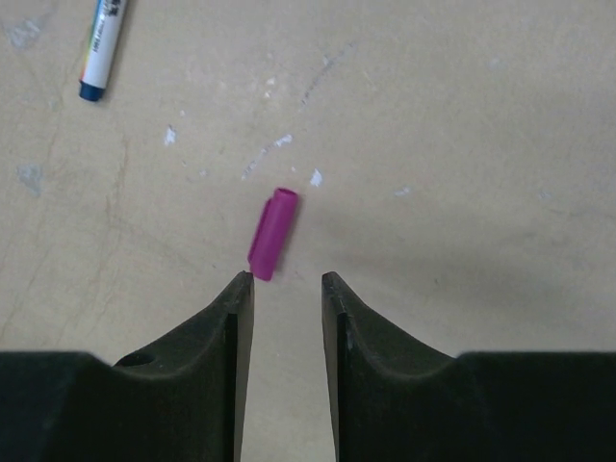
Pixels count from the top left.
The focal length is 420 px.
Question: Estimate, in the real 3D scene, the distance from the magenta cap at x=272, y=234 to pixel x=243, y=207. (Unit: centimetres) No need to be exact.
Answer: 2 cm

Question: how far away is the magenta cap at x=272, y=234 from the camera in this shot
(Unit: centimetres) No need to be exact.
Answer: 18 cm

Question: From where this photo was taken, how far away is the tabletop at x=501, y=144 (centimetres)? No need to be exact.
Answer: 17 cm

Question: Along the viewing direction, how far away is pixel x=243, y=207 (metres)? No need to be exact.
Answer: 0.19 m

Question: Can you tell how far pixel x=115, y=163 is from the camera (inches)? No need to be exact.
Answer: 8 in

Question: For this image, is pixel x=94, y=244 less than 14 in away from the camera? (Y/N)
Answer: Y

